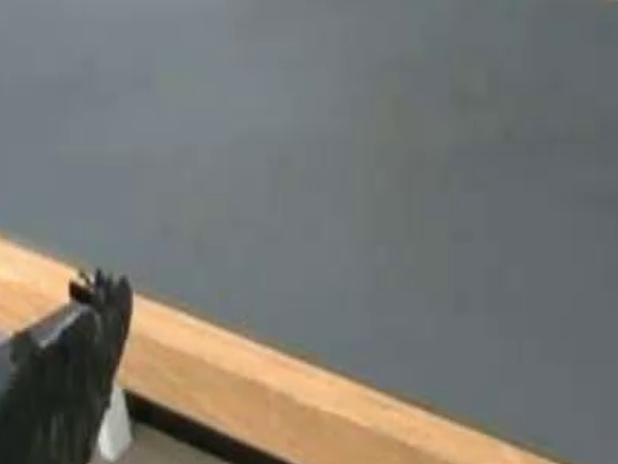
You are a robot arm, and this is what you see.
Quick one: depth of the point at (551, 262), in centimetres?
30.8 cm
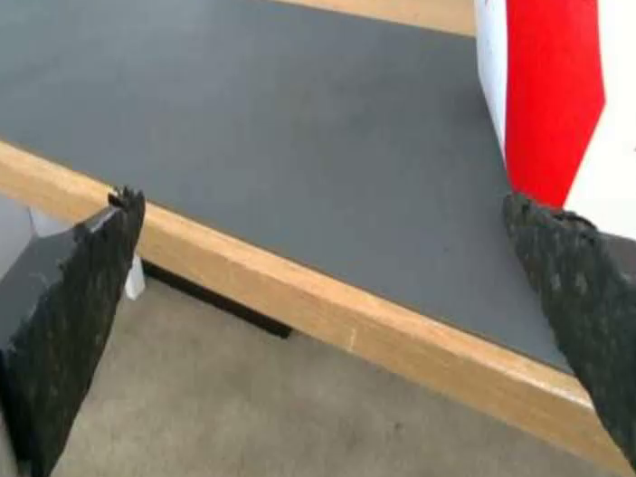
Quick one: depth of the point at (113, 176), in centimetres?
30.7 cm
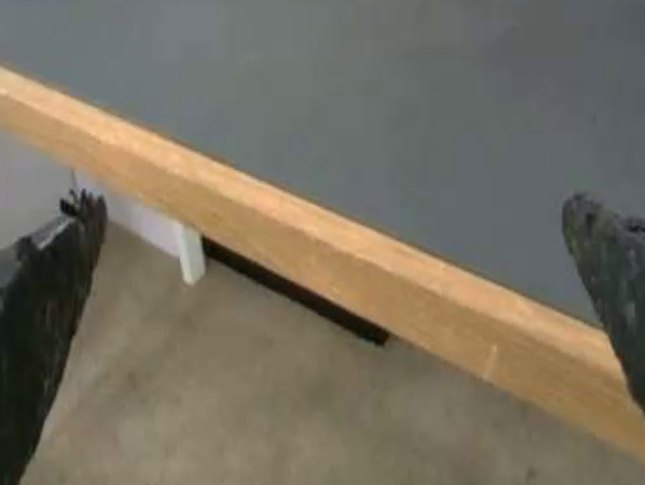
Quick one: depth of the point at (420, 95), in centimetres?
30.8 cm
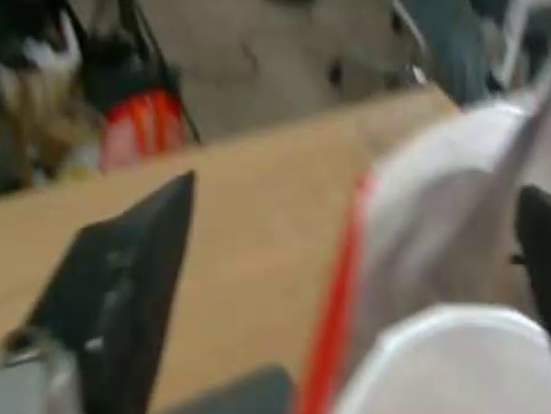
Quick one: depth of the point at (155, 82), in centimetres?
203.3 cm
